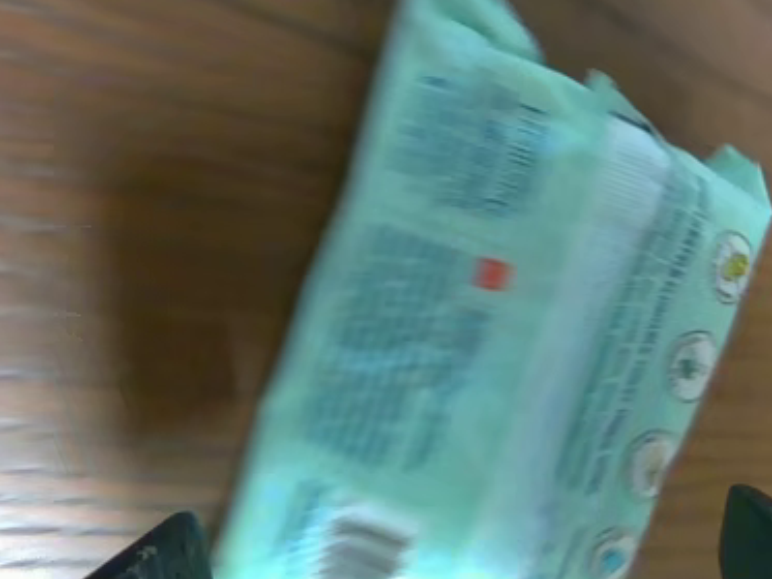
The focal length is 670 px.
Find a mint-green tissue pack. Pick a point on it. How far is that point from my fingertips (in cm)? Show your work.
Where the fingertips would meet: pixel (443, 560), depth ≈ 9.5 cm
Mint-green tissue pack: pixel (514, 338), depth ≈ 11.4 cm
Ahead = object depth − fingertip depth = 11.4 − 9.5 = 1.9 cm
Right of the fingertips ≈ 1.2 cm
Down from the fingertips ≈ -3.1 cm
Straight-line distance = √(ahead² + right² + down²) = √(1.9² + 1.2² + (-3.1)²) = 3.8 cm
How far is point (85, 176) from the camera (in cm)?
10.9
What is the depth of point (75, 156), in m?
0.108
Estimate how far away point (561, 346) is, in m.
0.115
